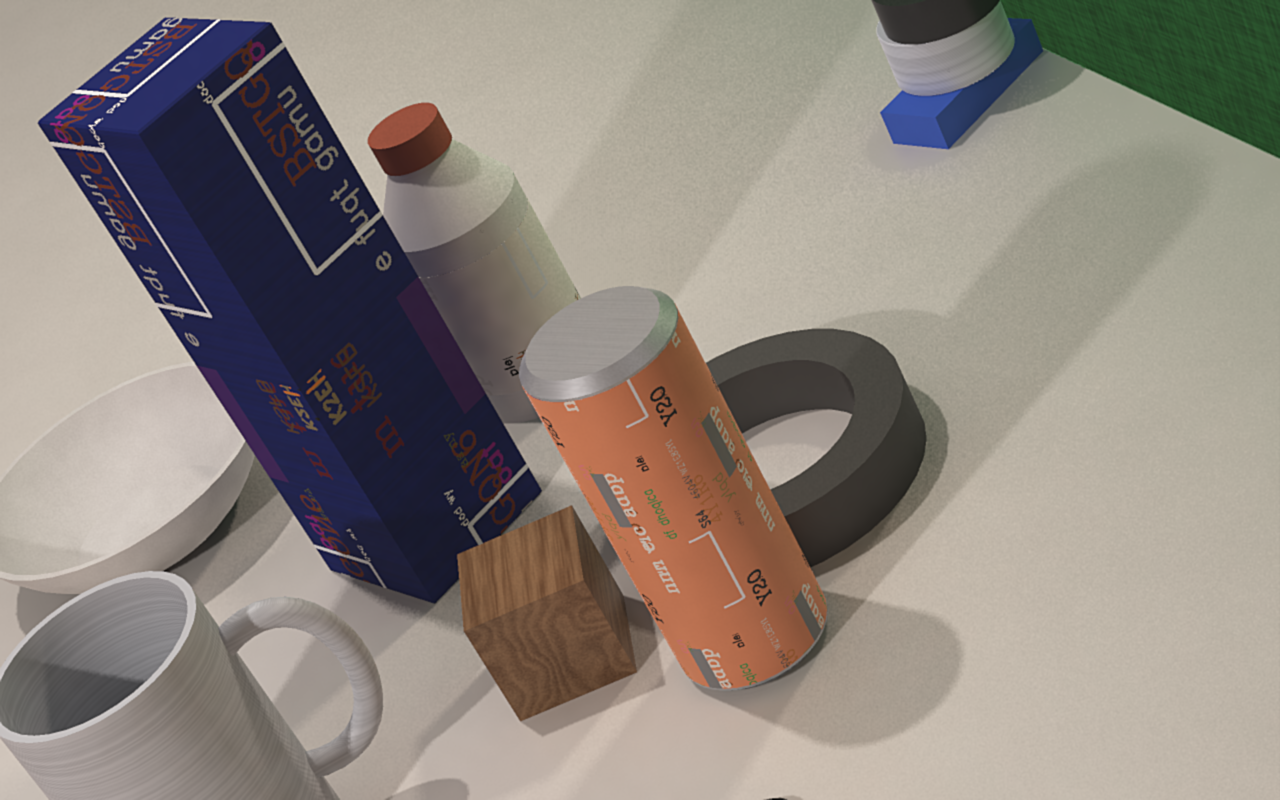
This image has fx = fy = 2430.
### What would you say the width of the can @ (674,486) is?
0.052 m

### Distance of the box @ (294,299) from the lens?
0.842 m

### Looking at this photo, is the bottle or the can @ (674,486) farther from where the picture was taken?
The bottle

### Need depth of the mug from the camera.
0.754 m

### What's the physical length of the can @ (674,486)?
0.139 m

